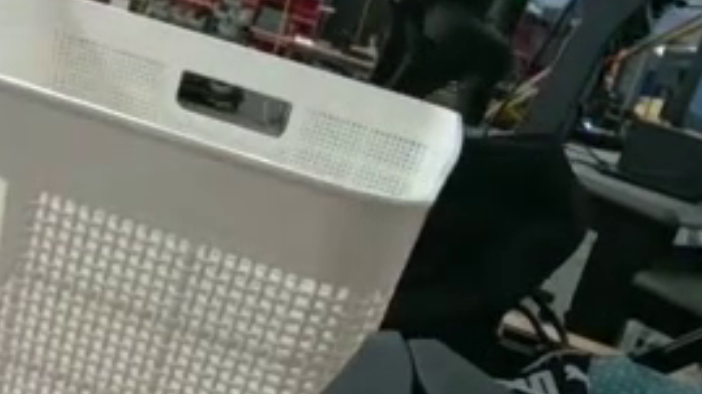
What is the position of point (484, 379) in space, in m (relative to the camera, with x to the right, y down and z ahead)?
(0.014, 0.019, 0.090)

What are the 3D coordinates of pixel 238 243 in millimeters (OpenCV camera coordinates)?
(-28, 12, 209)

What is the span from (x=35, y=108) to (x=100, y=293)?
0.050m

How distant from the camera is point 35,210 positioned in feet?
0.707

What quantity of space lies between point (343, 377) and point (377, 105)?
1.302ft

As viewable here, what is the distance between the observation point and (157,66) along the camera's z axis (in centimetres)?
51.7

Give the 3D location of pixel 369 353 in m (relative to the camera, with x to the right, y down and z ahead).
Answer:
(0.002, 0.018, 0.099)

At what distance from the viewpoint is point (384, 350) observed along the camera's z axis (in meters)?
0.100

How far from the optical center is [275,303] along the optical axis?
0.213 metres

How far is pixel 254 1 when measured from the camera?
4491 millimetres

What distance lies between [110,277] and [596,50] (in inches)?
22.38

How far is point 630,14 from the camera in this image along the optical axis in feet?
2.288

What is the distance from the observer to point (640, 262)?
3.306 feet

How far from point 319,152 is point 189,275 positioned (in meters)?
0.284

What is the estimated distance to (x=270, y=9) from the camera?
450.0cm

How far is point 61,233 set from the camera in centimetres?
21.6
